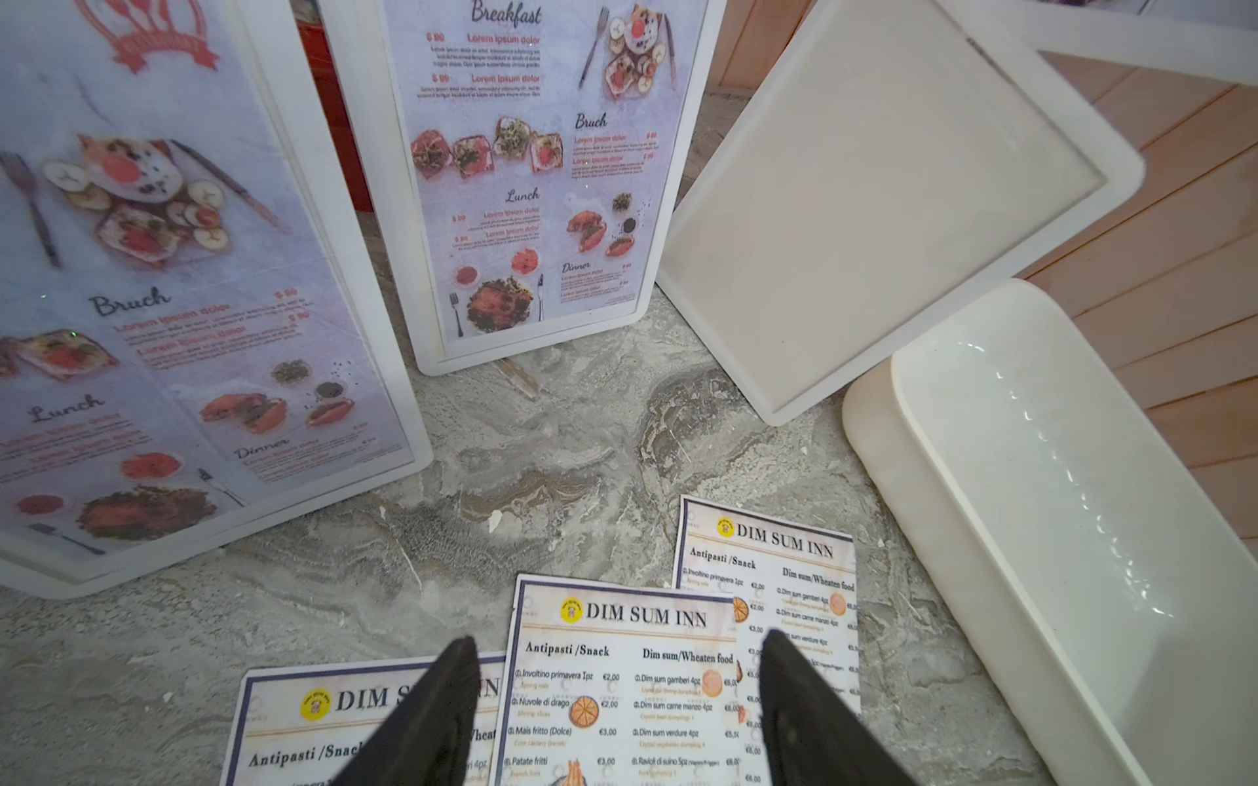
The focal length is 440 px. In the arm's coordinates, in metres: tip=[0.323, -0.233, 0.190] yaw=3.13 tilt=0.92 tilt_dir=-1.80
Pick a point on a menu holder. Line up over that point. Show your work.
Menu holder: pixel (526, 110)
Where the gripper would land: (532, 628)
Gap right in the image ≈ -0.033 m
Gap up in the image ≈ 0.196 m
Image right, in the arm's axes = (cos(yaw), sin(yaw)) = (cos(3.13), sin(3.13)) = (-1.000, 0.012)
Image up, in the arm's axes = (-sin(yaw), cos(yaw)) = (-0.012, -1.000)
Move = gap right × image right + gap up × image up = -0.033 × (-1.000, 0.012) + 0.196 × (-0.012, -1.000) = (0.031, -0.196) m
Goal = tip + move = (0.323, -0.233) + (0.031, -0.196) = (0.354, -0.429) m
Length of the move = √(0.031² + (-0.196)²) = 0.198 m
Lined up before the move (within 0.02 m)? 0.198 ≥ 0.02, so no
